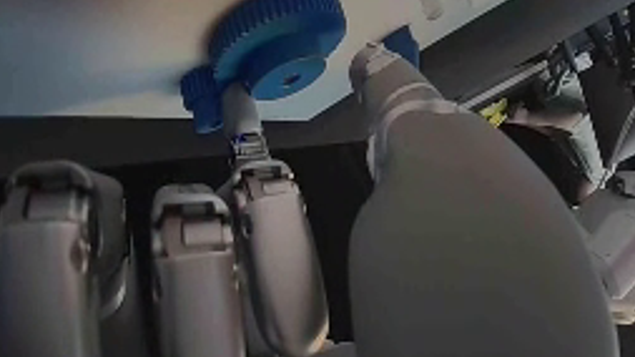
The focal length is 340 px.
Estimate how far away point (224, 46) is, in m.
0.121
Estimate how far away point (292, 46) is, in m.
0.128
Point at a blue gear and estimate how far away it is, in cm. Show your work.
Position in the image: (279, 38)
Endpoints: (215, 74), (343, 10)
Span in pixels = √((343 − 215)² + (74 − 10)²) = 143 px
Physical span ≈ 5.6 cm
Depth = focal length × physical span / span in pixels = 340 × 5.6 / 143 = 13.3 cm
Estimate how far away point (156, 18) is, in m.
0.103
